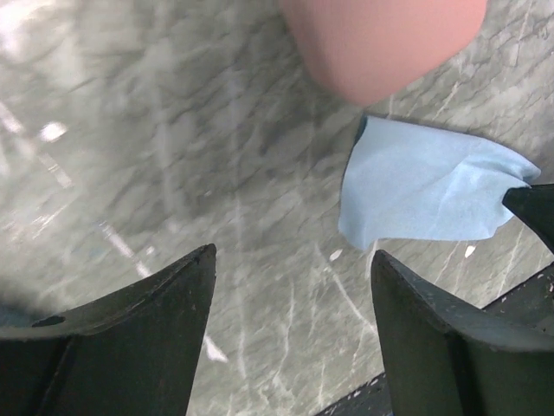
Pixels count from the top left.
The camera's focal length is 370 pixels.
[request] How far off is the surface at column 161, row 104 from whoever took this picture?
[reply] The depth is 14.5 centimetres.
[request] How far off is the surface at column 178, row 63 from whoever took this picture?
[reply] The depth is 14.0 centimetres.
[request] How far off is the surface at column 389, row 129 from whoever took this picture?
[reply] The depth is 17.7 centimetres.
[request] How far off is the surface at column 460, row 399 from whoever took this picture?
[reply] The depth is 5.9 centimetres.
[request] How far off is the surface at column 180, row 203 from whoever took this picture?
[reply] The depth is 16.6 centimetres.
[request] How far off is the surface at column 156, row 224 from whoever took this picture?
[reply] The depth is 16.7 centimetres.
